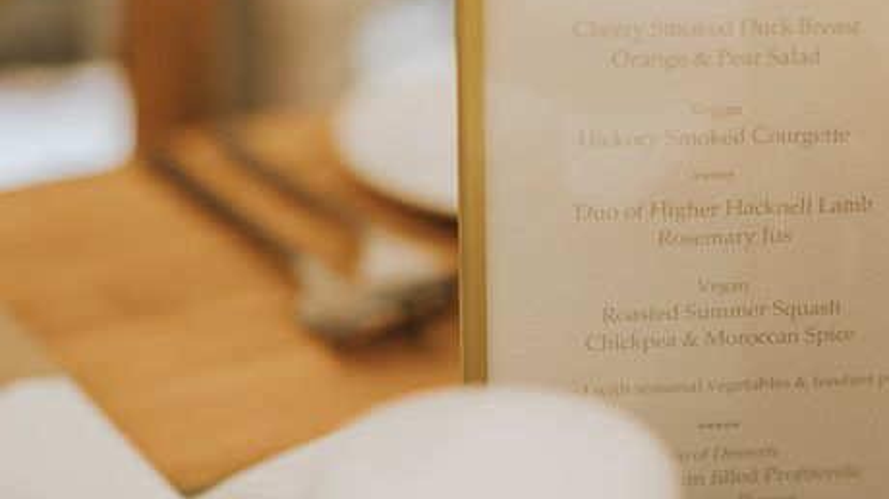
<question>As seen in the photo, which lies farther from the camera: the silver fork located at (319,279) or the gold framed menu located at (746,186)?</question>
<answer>The silver fork.</answer>
